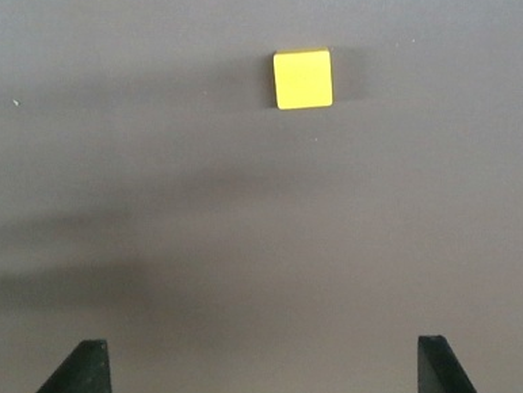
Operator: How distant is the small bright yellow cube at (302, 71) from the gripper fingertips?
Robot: Estimated at 34 centimetres.
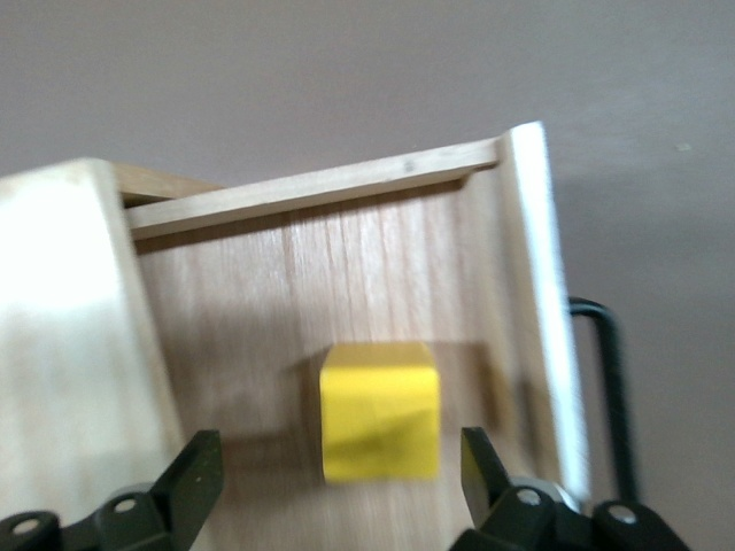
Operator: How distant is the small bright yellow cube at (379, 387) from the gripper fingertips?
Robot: Estimated at 2 centimetres.
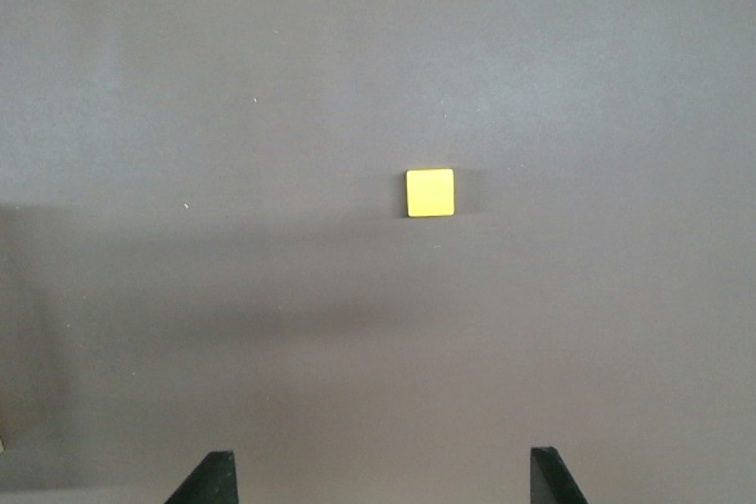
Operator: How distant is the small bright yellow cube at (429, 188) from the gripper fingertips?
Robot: Estimated at 42 centimetres.
